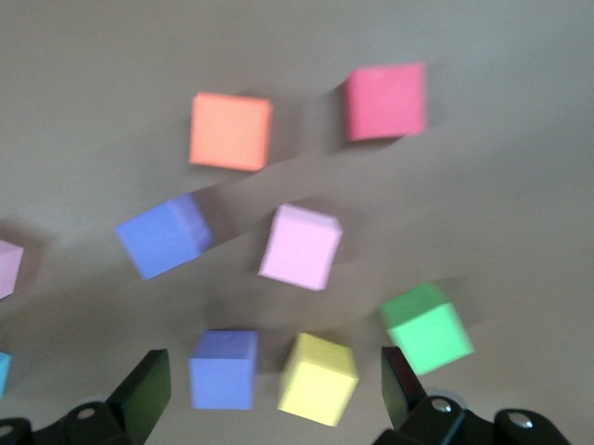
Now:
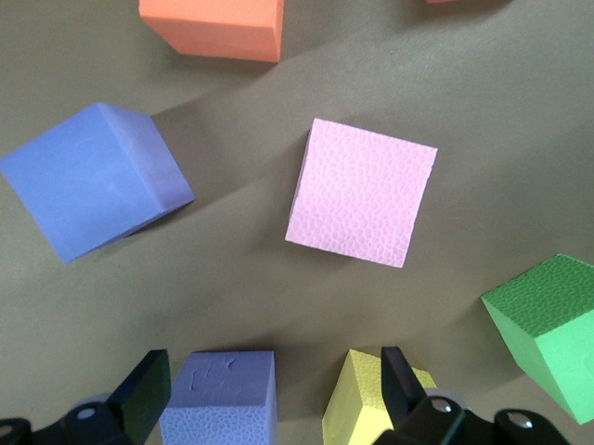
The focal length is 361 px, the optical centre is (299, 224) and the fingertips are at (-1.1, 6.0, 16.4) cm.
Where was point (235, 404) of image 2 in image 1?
[231, 359]
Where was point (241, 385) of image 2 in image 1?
[235, 349]
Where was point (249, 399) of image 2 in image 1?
[239, 357]
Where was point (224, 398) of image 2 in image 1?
[225, 355]
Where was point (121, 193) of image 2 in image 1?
[176, 246]
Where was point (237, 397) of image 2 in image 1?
[232, 355]
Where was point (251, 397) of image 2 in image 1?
[240, 356]
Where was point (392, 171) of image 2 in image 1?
[318, 240]
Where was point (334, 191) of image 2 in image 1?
[287, 249]
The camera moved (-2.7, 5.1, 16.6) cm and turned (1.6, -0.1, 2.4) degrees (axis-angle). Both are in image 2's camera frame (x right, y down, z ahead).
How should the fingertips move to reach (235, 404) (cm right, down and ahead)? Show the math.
In image 1: (231, 359)
Lens distortion: small
With the camera's turn undone = (231, 359) rotated by (-1.6, 0.1, -2.4) degrees = (237, 373)
Shift in y = 373 - 404 = -31 px
Pixels from centre = 373 - 224 = 149 px
Depth = (focal length × move down - pixels from centre × move ahead) / shift = (361 × 5.1 - 149 × 16.6) / (-31) = (1841.1 - 2473.4) / (-31) = -632.3 / (-31) = 20.4 cm
Right of the camera ≈ -3.6 cm
Down from the camera ≈ 10.4 cm
From the fingertips = (right, down, depth) - fingertips = (-3.6, 10.4, 20.4) - (-1.1, 6.0, 16.4) = (-2.5, 4.4, 4.0) cm
Between the fingers? no
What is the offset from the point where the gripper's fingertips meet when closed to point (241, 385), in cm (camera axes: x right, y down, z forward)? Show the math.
In image 1: (235, 349)
Lens distortion: small
With the camera's turn undone = (235, 349) rotated by (-1.6, 0.1, -2.4) degrees = (241, 363)
Shift in y = 363 - 385 = -22 px
Pixels from centre = 363 - 224 = 139 px
Depth = (focal length × move down - pixels from centre × move ahead) / shift = (361 × 5.1 - 139 × 16.6) / (-22) = (1841.1 - 2307.4) / (-22) = -466.3 / (-22) = 21.2 cm
Right of the camera ≈ -3.4 cm
Down from the camera ≈ 9.6 cm
From the fingertips = (right, down, depth) - fingertips = (-3.4, 9.6, 21.2) - (-1.1, 6.0, 16.4) = (-2.3, 3.6, 4.8) cm
Between the fingers? no
